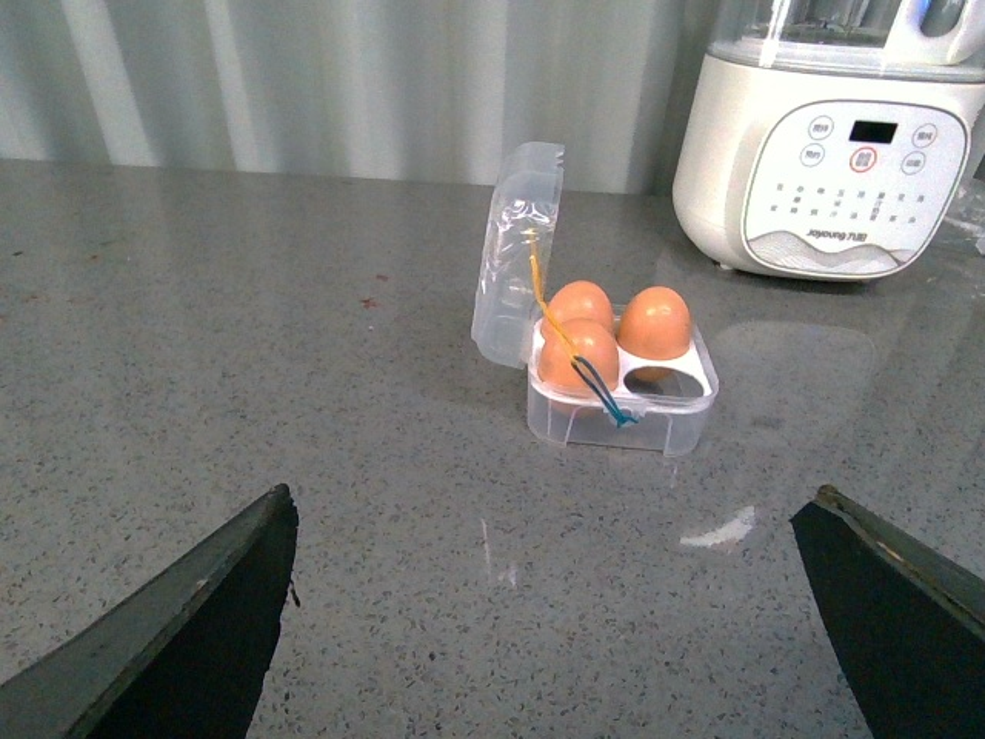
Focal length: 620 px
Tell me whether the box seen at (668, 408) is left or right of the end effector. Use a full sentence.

The lateral correction needed for the box seen at (668, 408) is to the right.

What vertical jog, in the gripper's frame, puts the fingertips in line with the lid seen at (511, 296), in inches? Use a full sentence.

The up/down offset of the lid seen at (511, 296) from the tool axis, in gripper coordinates, is 2.1 inches down.

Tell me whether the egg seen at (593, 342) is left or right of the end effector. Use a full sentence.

The lateral correction needed for the egg seen at (593, 342) is to the right.

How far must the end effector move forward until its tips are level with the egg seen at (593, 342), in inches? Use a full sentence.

Moving straight along its axis, the tool tip reaches the level of the egg seen at (593, 342) after 8.0 inches.

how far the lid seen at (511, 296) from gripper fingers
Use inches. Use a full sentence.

Measured from the fingertips, the lid seen at (511, 296) is 9.0 inches away.

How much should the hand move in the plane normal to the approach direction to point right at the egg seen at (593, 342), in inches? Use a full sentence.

In the gripper's frame, pointing the fingers straight at the egg seen at (593, 342) calls for a shift of 1.7 inches right and 2.8 inches down.

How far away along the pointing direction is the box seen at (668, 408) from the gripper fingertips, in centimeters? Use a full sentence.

Projected onto the approach axis, the distance from the fingertips to the box seen at (668, 408) comes to 18.6 centimeters.

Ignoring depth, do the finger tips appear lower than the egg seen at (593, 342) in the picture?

Yes.

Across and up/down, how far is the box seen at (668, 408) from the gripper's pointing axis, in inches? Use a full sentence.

To center the box seen at (668, 408) on the tool axis, the gripper moves 3.2 inches right and 3.9 inches down.

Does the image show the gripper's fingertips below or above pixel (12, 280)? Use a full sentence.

The gripper's fingertips appear below pixel (12, 280) in the image.

